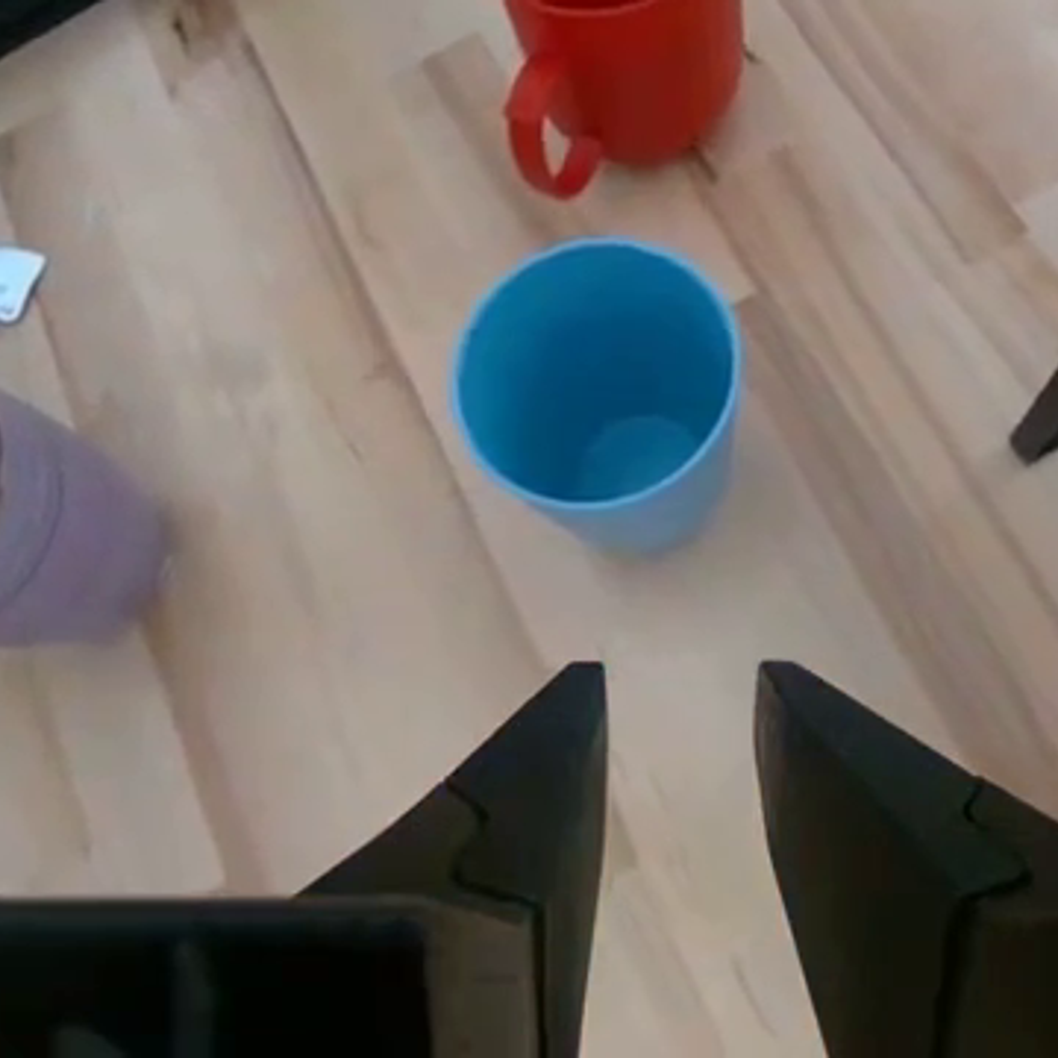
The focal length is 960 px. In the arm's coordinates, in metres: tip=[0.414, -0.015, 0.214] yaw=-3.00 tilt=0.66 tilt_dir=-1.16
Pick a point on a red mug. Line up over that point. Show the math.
Red mug: pixel (627, 77)
Where the gripper would land: (768, 770)
Offset right in the picture ≈ -0.036 m
Offset up in the picture ≈ 0.225 m
Picture right, in the arm's axes = (cos(yaw), sin(yaw)) = (cos(-3.00), sin(-3.00)) = (-0.990, -0.141)
Picture up, in the arm's axes = (-sin(yaw), cos(yaw)) = (0.141, -0.990)
Move = offset right × picture right + offset up × picture up = -0.036 × (-0.990, -0.141) + 0.225 × (0.141, -0.990) = (0.067, -0.218) m
Target = tip + move = (0.414, -0.015) + (0.067, -0.218) = (0.481, -0.233) m
Length of the move = √(0.067² + (-0.218)²) = 0.228 m
Lined up before moving (within 0.02 m)? 0.228 ≥ 0.02, so no
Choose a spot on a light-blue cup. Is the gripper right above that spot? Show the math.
Light-blue cup: pixel (601, 342)
Where the gripper would land: (768, 770)
Offset right in the picture ≈ -0.046 m
Offset up in the picture ≈ 0.132 m
Picture right, in the arm's axes = (cos(yaw), sin(yaw)) = (cos(-3.00), sin(-3.00)) = (-0.990, -0.141)
Picture up, in the arm's axes = (-sin(yaw), cos(yaw)) = (0.141, -0.990)
Move = offset right × picture right + offset up × picture up = -0.046 × (-0.990, -0.141) + 0.132 × (0.141, -0.990) = (0.064, -0.124) m
Target = tip + move = (0.414, -0.015) + (0.064, -0.124) = (0.478, -0.139) m
Length of the move = √(0.064² + (-0.124)²) = 0.140 m
Lined up (within 0.02 m)? 0.140 ≥ 0.02, so no
